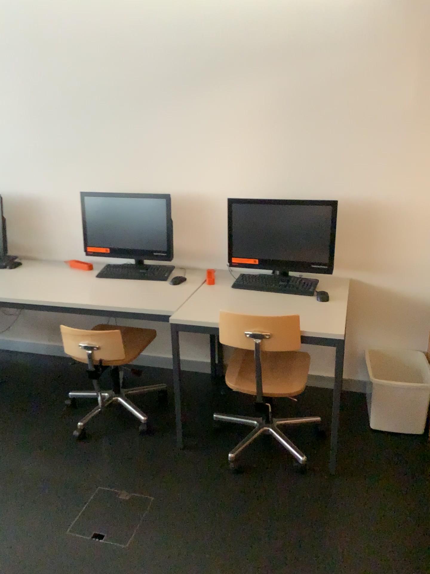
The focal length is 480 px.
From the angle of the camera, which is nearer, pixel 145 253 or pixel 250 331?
pixel 250 331

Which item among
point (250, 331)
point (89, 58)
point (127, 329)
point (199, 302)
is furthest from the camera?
point (89, 58)

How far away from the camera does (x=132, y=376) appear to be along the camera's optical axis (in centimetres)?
312

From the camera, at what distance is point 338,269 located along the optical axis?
278 centimetres

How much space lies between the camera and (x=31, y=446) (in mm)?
2512

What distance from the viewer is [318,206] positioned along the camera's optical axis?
2500 mm

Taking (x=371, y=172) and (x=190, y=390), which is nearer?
(x=371, y=172)

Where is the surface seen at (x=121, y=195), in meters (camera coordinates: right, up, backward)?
(-0.58, 0.53, -2.97)

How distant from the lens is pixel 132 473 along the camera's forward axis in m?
2.31

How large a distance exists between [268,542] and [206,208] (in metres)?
1.79

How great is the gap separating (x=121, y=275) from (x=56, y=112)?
1089mm

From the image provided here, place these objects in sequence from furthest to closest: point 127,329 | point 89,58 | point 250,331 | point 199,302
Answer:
point 89,58
point 127,329
point 199,302
point 250,331

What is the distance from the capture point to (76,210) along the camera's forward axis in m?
3.15

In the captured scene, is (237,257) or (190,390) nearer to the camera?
(237,257)

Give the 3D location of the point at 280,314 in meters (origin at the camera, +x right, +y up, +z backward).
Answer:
(0.30, -0.15, -2.20)

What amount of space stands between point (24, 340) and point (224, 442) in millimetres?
1840

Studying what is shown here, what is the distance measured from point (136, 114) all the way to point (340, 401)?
2.07 m

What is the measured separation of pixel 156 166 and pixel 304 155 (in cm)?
88

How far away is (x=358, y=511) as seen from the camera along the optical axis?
2.04 metres

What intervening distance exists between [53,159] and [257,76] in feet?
4.56

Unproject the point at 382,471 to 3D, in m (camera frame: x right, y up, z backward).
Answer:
(0.80, -0.90, -2.27)

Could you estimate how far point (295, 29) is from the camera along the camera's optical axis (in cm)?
246

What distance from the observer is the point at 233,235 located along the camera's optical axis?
265 centimetres
